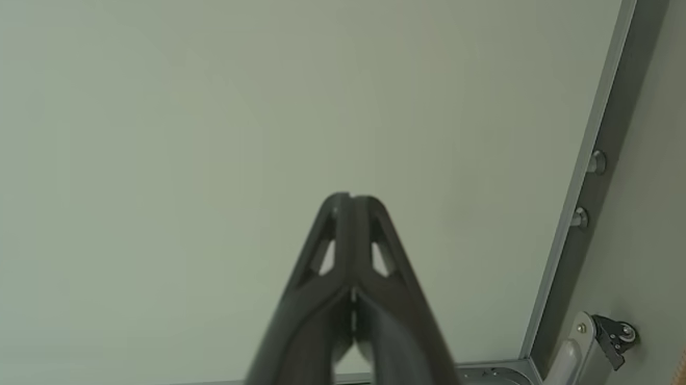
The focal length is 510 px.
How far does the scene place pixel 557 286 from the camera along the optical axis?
3.103ft

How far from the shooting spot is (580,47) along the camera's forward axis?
64.3cm

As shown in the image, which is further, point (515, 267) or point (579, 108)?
point (515, 267)

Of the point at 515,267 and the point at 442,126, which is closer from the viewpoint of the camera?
the point at 442,126

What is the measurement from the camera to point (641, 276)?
2.357 ft

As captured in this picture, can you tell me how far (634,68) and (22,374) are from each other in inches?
41.73

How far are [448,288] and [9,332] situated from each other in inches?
27.23

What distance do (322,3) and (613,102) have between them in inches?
18.81

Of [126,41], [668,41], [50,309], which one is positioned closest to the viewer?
[126,41]

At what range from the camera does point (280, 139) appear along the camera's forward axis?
2.194ft

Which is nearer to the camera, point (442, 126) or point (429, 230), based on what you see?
point (442, 126)

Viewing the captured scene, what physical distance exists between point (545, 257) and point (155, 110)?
0.629 m

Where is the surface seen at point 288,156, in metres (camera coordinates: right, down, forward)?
(-0.072, -0.048, 0.683)

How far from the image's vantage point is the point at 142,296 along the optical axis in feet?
2.526

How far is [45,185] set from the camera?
654 millimetres

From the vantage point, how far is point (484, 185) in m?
0.742

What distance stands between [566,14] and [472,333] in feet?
1.796

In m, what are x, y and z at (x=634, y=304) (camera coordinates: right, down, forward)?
(0.419, 0.161, 0.739)

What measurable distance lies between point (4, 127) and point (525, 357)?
2.981ft

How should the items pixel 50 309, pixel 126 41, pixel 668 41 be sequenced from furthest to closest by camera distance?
pixel 50 309
pixel 668 41
pixel 126 41

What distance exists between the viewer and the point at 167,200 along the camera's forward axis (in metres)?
0.691

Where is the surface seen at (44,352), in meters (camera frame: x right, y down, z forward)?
(-0.476, 0.256, 0.810)

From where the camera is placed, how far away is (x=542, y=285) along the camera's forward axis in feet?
2.818
